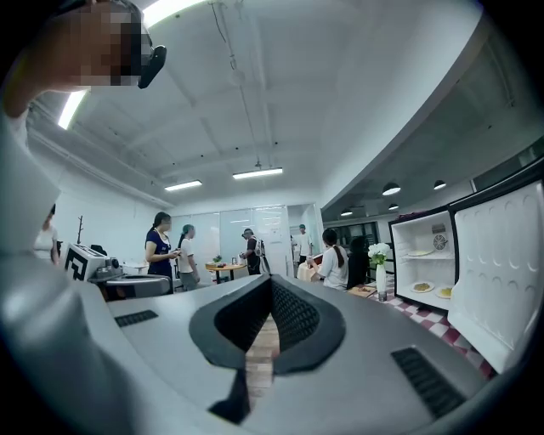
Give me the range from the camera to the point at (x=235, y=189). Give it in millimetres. about 4218 millimetres
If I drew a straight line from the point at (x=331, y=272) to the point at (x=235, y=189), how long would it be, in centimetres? about 376.5 centimetres
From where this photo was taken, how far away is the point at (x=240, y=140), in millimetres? about 3005 millimetres
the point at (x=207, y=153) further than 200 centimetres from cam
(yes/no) yes
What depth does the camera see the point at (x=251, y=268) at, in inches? about 117.3 inches
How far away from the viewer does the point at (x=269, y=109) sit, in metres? about 2.243 metres
